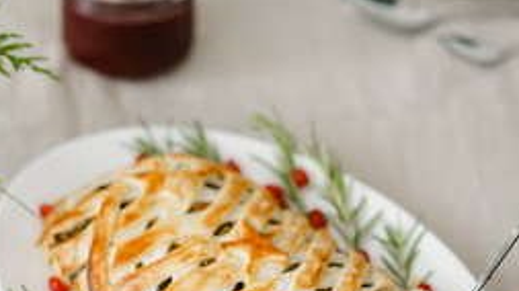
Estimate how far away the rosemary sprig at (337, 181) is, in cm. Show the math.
Opposite edges: (313, 125), (359, 247)
Physical size ≈ 7.3 cm
Apparent size = √((359 - 313)² + (247 - 125)²) = 130 px
Focal length ≈ 2420 px
Distance from the camera = focal length × physical size / apparent size = 2420 × 7.3 / 130 = 135.9 cm
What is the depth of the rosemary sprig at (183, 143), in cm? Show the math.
Opposite edges: (134, 145), (219, 152)
Physical size ≈ 4.8 cm
Apparent size = √((219 - 134)² + (152 - 145)²) = 85 px
Distance from the camera = focal length × physical size / apparent size = 2420 × 4.8 / 85 = 136.7 cm
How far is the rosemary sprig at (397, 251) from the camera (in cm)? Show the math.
Opposite edges: (400, 228), (400, 286)
Physical size ≈ 3.2 cm
Apparent size = 286 - 228 = 58 px
Distance from the camera = focal length × physical size / apparent size = 2420 × 3.2 / 58 = 133.5 cm
